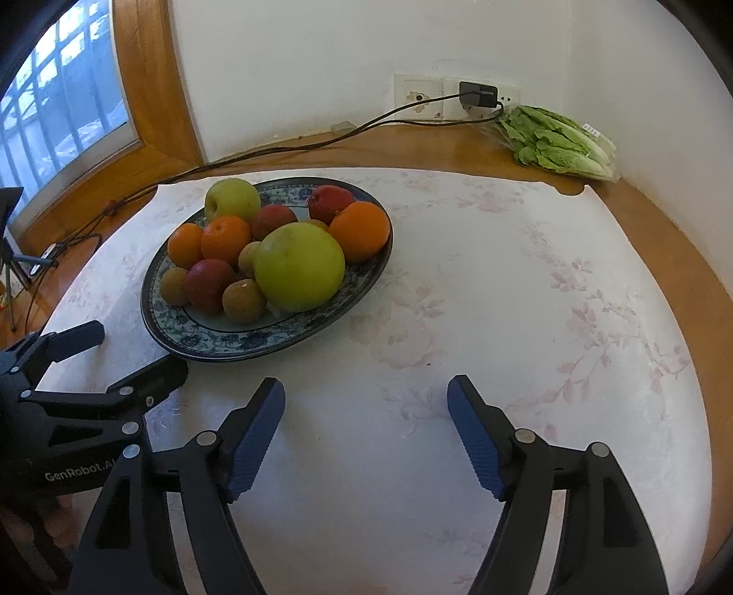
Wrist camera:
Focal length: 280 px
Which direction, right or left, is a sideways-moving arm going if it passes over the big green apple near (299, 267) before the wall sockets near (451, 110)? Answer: right
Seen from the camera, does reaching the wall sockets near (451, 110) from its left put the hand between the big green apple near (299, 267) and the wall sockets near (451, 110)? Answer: yes
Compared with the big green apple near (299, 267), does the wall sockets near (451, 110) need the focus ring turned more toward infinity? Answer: yes
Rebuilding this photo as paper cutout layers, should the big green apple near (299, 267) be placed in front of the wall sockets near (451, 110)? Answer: yes
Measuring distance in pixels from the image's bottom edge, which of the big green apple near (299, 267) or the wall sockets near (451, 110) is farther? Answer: the wall sockets
